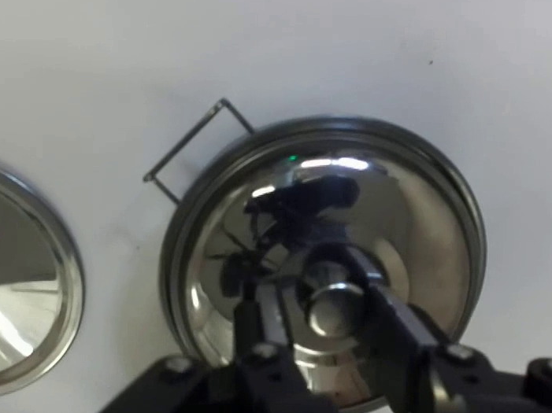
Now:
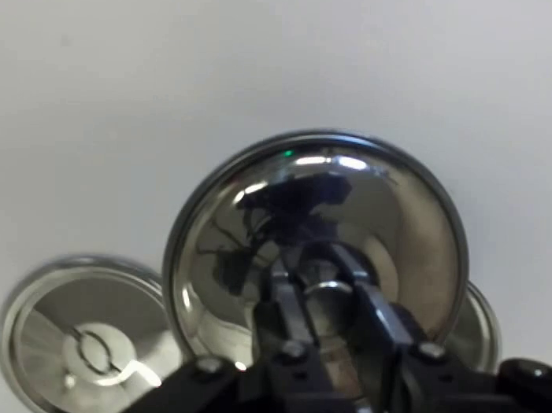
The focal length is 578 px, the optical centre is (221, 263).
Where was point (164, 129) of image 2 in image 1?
out of view
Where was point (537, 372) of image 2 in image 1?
on the gripper
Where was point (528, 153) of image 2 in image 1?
[531, 10]
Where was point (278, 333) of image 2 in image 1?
on the gripper
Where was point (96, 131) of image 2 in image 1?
out of view
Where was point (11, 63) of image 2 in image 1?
out of view
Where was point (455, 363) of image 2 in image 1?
on the gripper
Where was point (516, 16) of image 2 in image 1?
out of view
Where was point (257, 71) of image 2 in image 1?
out of view
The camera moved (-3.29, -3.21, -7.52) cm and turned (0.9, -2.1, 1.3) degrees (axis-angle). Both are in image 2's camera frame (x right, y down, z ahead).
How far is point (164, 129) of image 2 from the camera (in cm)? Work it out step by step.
Same point in image 1: out of view, so can't triangulate
Depth by eye ≈ 25.6 cm
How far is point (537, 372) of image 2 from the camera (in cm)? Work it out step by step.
Same point in image 1: it moves with the camera, so can't triangulate
Depth by eye ≈ 11.9 cm
